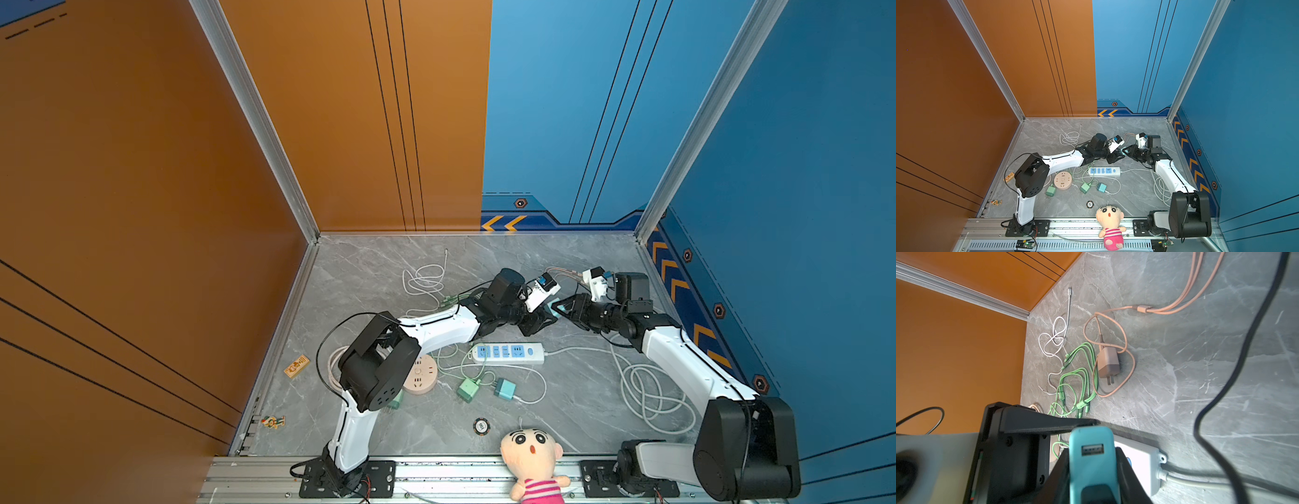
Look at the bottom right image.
Less than 3.2 inches from the camera: is that where the spot at pixel (1255,312) is? Yes or no?
Answer:
no
Tell me how far it is between the spot at pixel (1212,315) and the spot at pixel (1017,359). No need to be exact.
Answer:
~32 inches
The pink-brown plug at (1108,361) is how far from the camera? No need to be exact.
Answer:
~10 inches
The spot at pixel (1217,281) is how far from the spot at pixel (988,462)? No need to be exact.
Answer:
~12 inches
